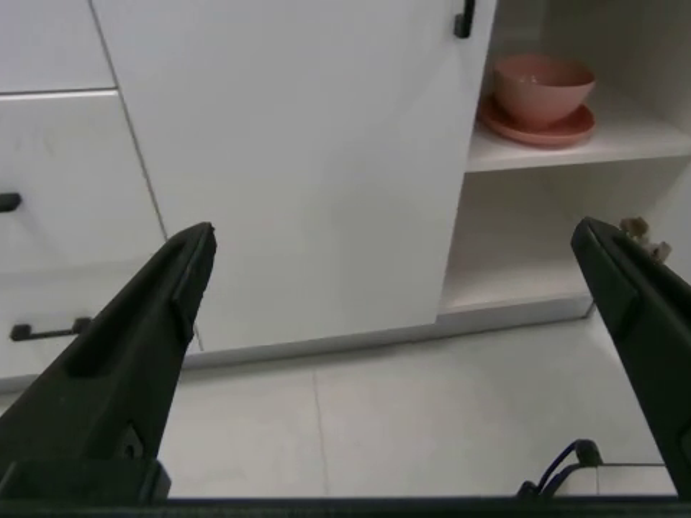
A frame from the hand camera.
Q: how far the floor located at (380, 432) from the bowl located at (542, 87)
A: About 54.9 centimetres, straight-line.
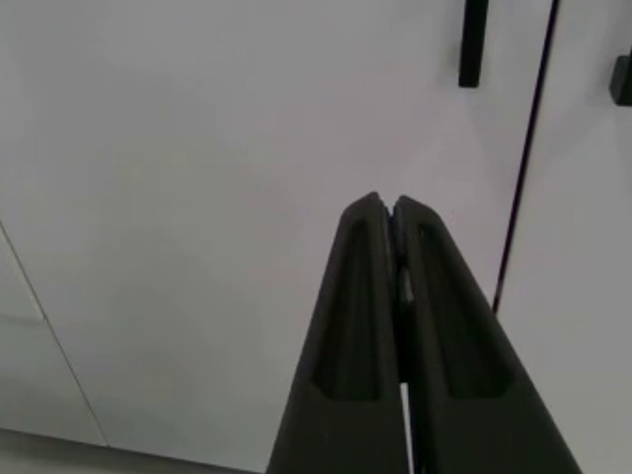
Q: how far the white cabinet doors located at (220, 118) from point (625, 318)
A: About 27.9 centimetres, straight-line.
